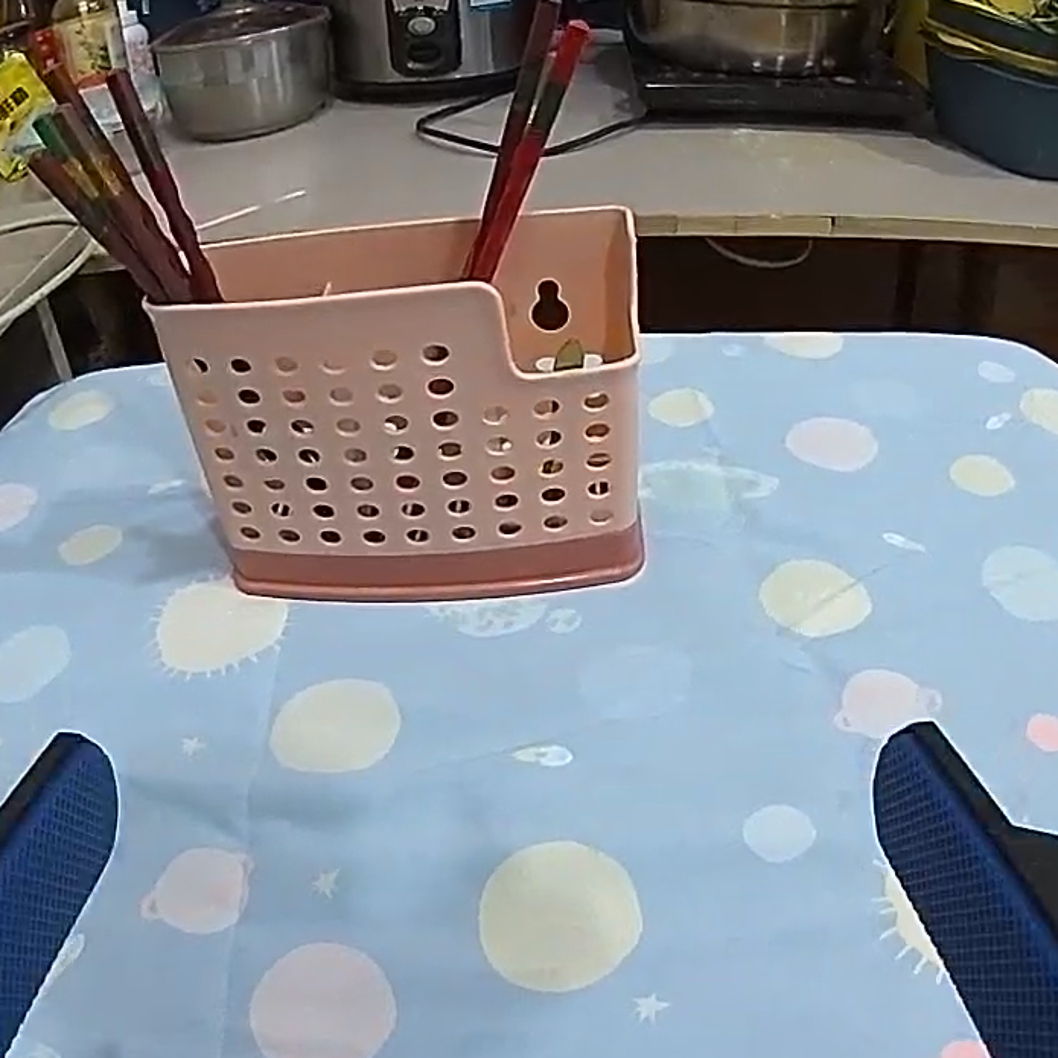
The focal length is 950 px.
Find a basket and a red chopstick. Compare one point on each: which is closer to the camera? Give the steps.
Basket: pixel (395, 430), depth ≈ 35.9 cm
Red chopstick: pixel (571, 38), depth ≈ 26.7 cm
Compare the depths: 26.7 < 35.9
Closer to the camera: red chopstick
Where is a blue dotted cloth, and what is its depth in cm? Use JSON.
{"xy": [495, 1042], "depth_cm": 24.8}
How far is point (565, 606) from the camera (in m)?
0.394
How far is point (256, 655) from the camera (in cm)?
38.6
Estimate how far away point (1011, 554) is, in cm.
38.6
